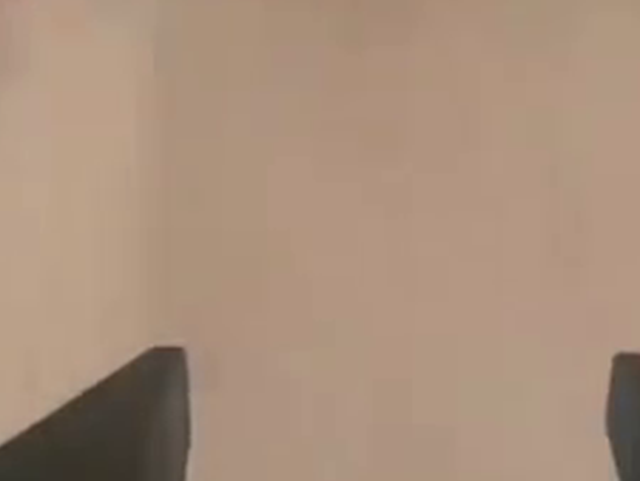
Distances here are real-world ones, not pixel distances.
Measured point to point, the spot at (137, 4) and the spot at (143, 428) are 8.6 inches apart.
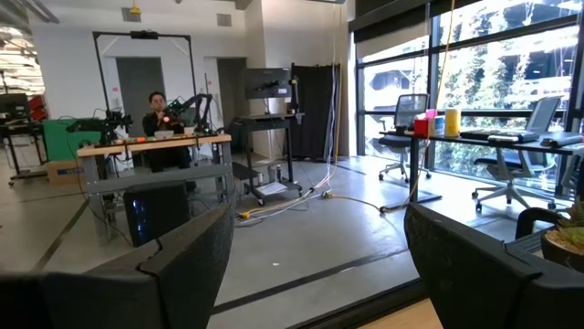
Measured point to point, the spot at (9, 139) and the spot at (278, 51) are 146.1 inches apart.
